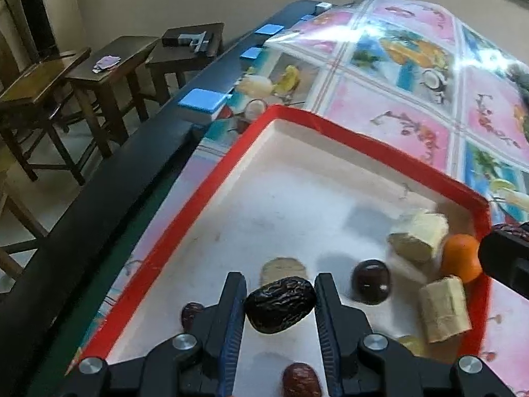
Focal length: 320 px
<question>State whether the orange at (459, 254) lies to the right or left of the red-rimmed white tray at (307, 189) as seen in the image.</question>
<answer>Right</answer>
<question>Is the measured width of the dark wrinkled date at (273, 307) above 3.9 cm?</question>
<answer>No</answer>
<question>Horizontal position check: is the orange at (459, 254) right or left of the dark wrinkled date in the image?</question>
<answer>Right</answer>
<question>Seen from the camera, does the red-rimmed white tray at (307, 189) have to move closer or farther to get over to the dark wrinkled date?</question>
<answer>Closer</answer>
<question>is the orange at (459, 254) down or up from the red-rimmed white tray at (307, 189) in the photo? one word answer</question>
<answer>Down</answer>
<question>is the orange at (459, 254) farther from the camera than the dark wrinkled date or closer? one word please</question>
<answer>Farther</answer>
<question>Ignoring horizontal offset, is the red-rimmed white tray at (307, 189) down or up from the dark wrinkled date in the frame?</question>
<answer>Up</answer>
